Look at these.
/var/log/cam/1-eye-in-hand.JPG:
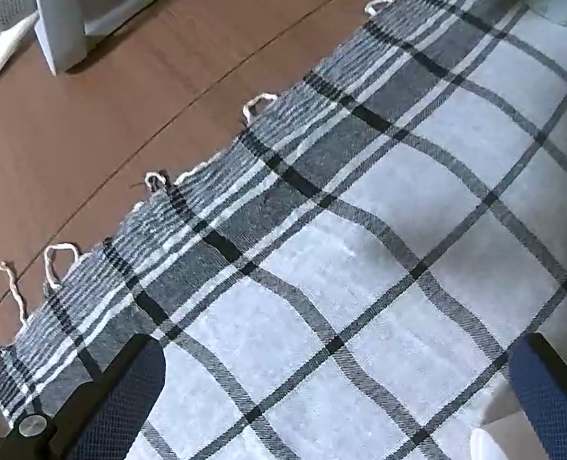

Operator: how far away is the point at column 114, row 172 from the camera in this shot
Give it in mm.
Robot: 259 mm
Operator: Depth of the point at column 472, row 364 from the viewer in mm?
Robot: 177 mm
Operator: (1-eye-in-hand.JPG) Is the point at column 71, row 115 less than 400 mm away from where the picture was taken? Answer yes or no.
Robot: yes
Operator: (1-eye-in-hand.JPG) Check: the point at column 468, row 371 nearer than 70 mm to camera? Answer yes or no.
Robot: no
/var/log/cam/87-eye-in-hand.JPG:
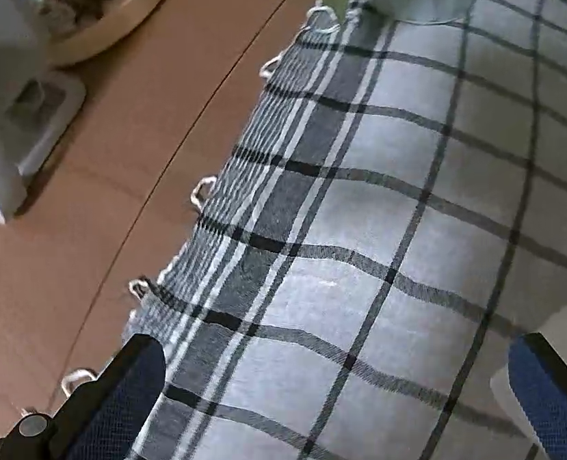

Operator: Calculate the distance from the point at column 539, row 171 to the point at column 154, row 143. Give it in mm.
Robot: 274 mm
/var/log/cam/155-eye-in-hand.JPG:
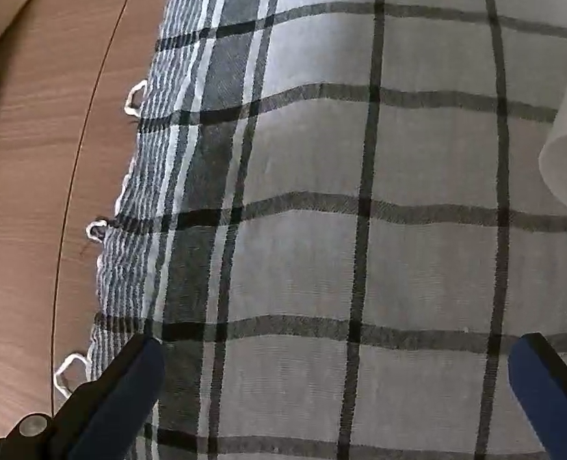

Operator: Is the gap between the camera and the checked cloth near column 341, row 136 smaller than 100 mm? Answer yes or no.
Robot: no
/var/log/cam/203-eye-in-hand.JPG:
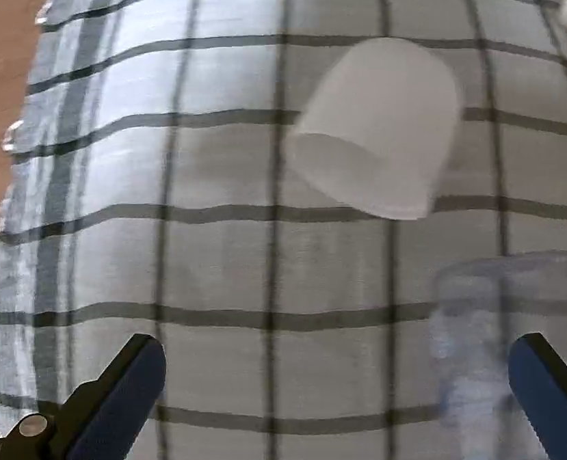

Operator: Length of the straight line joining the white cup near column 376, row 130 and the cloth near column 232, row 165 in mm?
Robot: 95 mm
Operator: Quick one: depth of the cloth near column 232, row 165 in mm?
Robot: 222 mm
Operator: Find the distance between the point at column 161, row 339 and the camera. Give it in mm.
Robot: 209 mm
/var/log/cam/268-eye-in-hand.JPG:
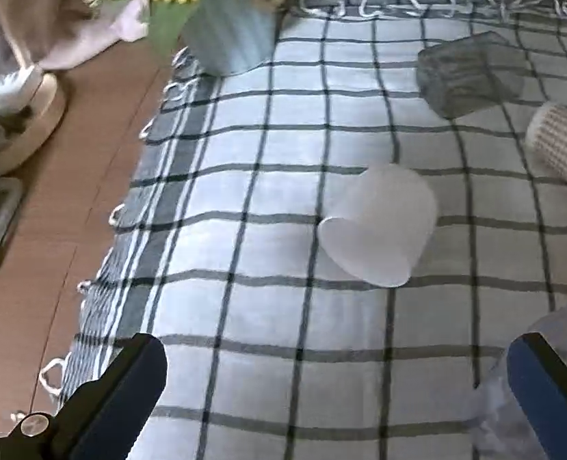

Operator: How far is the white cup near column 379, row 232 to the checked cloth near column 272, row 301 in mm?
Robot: 101 mm
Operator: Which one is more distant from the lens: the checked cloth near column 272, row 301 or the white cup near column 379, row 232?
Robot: the checked cloth
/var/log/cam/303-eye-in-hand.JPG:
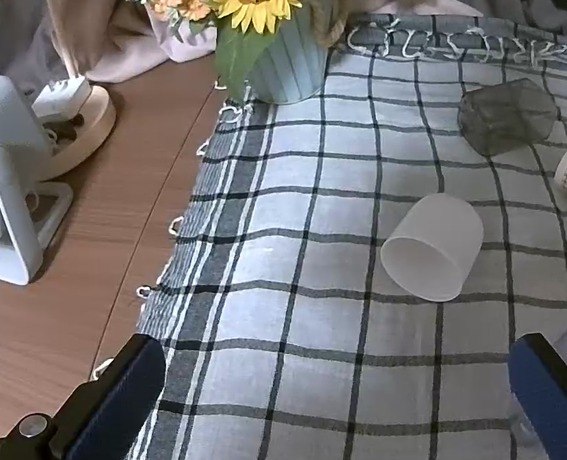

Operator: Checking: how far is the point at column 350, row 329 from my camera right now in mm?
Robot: 318 mm
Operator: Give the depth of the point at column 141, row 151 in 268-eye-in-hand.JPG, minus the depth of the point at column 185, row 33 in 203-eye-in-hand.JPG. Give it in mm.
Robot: 184 mm
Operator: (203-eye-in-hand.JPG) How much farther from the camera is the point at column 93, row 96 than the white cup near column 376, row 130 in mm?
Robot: 92 mm
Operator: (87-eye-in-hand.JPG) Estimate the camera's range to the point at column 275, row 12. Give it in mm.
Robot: 334 mm
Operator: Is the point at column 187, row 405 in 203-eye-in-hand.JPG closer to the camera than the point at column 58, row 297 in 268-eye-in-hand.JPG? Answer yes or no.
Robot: yes
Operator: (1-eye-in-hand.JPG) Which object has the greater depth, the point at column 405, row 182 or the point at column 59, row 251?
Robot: the point at column 59, row 251
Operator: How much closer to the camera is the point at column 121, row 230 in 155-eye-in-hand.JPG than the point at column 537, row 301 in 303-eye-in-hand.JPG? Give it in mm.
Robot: 93 mm
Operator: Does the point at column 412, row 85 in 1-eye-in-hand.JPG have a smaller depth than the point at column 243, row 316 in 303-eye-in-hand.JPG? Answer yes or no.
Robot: yes
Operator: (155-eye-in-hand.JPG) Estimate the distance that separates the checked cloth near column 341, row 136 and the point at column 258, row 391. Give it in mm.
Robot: 120 mm
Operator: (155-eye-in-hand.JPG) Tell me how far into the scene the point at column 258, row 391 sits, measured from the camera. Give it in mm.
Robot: 175 mm
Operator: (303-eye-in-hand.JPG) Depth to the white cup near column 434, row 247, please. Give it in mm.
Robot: 275 mm
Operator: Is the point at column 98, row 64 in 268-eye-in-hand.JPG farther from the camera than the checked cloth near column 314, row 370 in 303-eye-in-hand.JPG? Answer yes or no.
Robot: yes
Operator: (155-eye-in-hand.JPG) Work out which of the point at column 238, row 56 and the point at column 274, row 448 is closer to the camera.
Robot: the point at column 274, row 448
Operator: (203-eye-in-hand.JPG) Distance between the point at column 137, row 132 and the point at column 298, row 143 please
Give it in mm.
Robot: 111 mm
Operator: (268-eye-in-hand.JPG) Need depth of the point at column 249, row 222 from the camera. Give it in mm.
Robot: 343 mm
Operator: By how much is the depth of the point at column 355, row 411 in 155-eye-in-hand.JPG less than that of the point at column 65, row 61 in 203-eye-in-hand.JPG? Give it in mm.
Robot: 89 mm
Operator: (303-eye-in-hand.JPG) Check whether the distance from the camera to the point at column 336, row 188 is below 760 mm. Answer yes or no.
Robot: yes
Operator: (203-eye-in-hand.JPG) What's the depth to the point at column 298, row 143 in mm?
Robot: 174 mm
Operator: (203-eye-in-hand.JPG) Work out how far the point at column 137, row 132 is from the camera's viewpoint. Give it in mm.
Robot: 232 mm
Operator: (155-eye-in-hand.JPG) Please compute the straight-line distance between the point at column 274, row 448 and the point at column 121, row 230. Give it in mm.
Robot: 128 mm
